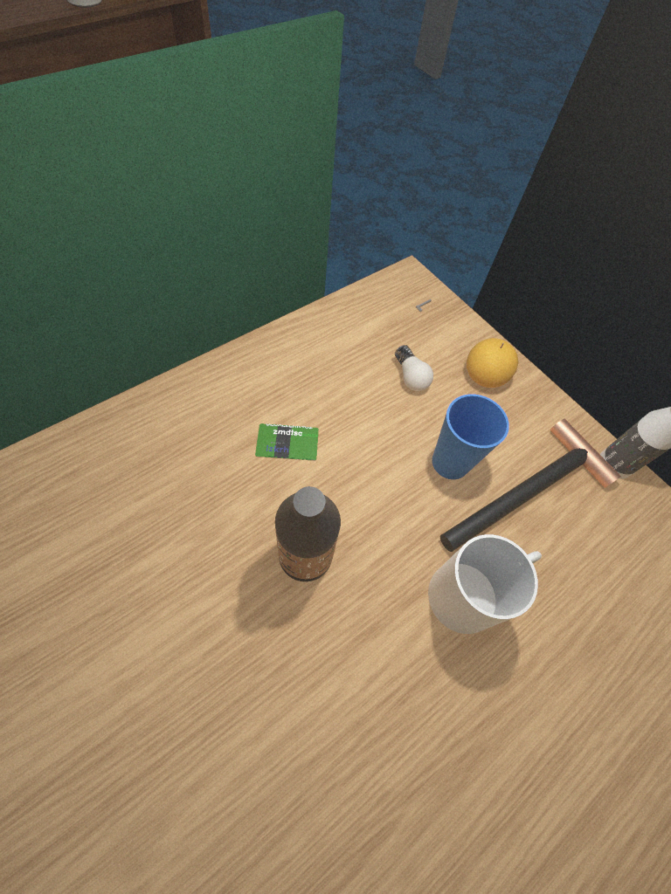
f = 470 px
Please report the distance between the lens and the mug at (485, 582). [cm]
58.8 centimeters
checking depth order, the bulb at (414, 369) or the bottle at (307, 533) nearer the camera?
the bottle
Is it the spot at (9, 573) or the spot at (556, 463) that's farther from the camera?
the spot at (556, 463)
Depth to the hammer at (535, 485), please. [cm]
63.5 centimeters
Tell me the distance between the camera and the spot at (514, 420). [cm]
71.6 centimeters
how far past the spot at (303, 562) is the spot at (506, 421), depth-wise
[cm]
7.6 centimeters
